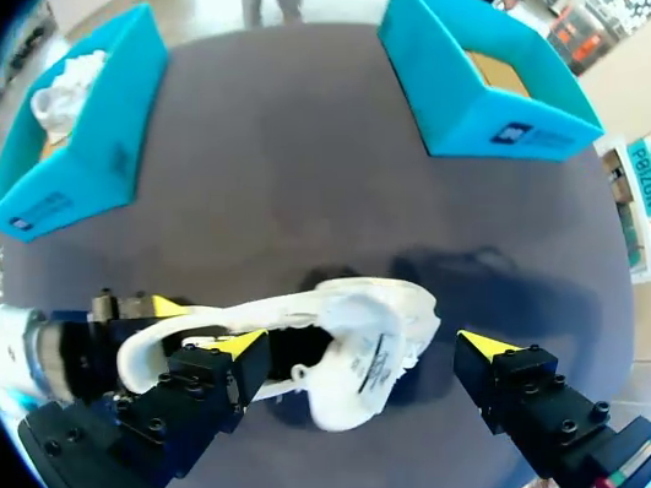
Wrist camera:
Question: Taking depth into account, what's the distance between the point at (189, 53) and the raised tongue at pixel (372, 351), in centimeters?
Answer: approximately 53.8 cm

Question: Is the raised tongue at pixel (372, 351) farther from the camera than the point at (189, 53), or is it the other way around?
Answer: the point at (189, 53)

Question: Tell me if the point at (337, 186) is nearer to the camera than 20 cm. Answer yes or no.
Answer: no

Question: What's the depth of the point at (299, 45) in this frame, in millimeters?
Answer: approximately 341 mm

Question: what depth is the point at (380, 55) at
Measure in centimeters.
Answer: approximately 35.2 cm

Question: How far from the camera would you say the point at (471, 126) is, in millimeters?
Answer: approximately 247 mm

